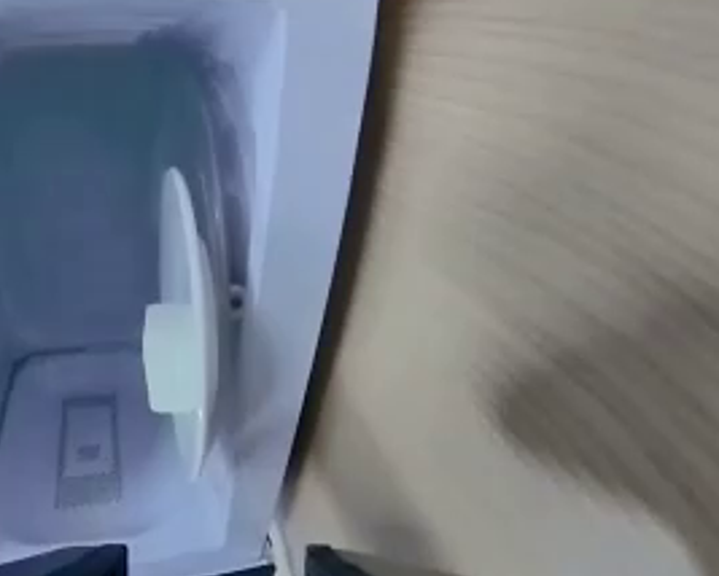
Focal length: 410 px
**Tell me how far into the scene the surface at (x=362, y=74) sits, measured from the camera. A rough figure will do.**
13 cm.

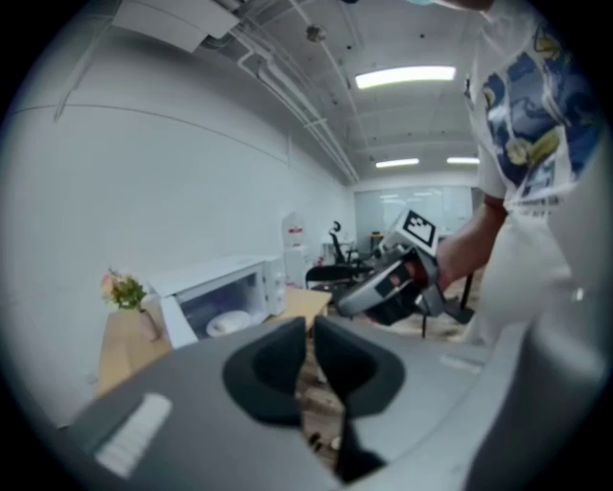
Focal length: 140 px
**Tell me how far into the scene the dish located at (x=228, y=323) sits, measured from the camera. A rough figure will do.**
42 cm.

